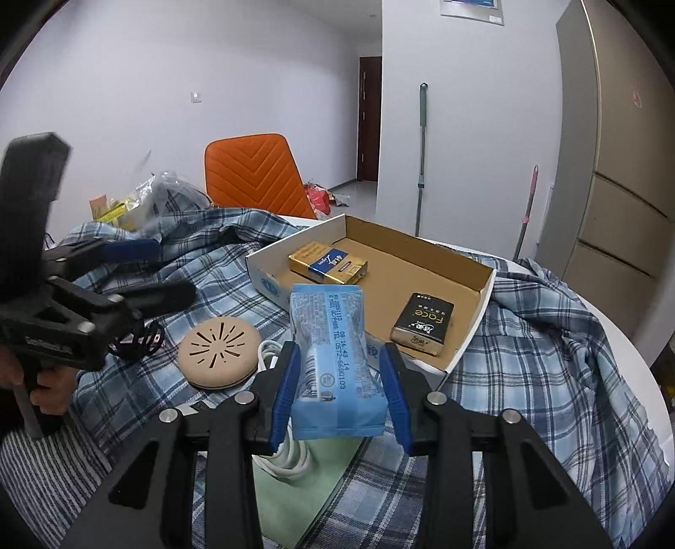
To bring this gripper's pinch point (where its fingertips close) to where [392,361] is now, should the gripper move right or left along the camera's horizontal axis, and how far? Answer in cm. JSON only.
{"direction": "right", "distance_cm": 2.1}

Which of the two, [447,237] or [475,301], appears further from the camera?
[447,237]

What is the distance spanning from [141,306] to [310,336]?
0.280 feet

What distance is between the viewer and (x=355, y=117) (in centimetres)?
351.9

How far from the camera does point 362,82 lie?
3214mm

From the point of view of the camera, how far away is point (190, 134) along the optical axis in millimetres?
1423

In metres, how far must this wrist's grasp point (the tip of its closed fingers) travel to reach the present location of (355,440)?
0.077

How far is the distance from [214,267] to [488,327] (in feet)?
1.171

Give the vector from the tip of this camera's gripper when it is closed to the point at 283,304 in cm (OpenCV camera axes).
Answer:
(-5.6, -1.4, 13.4)

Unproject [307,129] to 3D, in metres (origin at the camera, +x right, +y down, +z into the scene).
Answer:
(-0.335, -1.761, 2.625)

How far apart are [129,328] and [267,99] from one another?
2.580 metres

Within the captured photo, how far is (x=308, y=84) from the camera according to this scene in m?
2.331

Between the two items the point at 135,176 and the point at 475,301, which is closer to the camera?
the point at 475,301

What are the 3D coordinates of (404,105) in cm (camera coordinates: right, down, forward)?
(34.8, -90.6, 107.8)

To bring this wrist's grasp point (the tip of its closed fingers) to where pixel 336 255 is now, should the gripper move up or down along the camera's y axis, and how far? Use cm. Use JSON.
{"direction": "up", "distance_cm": 7.1}

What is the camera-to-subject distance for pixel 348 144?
360.6 centimetres

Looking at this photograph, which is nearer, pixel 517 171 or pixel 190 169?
pixel 517 171

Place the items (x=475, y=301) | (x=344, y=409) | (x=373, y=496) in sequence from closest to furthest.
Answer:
(x=344, y=409)
(x=373, y=496)
(x=475, y=301)

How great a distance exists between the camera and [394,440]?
0.156 m

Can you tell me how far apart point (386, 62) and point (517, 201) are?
991mm

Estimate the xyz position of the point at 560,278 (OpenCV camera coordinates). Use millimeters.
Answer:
(879, -16, 739)

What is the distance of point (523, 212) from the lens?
1043 mm

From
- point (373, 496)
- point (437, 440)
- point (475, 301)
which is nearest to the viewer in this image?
point (437, 440)

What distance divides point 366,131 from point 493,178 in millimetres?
3219

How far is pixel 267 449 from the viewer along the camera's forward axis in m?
0.061

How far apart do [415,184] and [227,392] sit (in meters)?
1.348

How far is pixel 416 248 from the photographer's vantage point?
33.9 cm
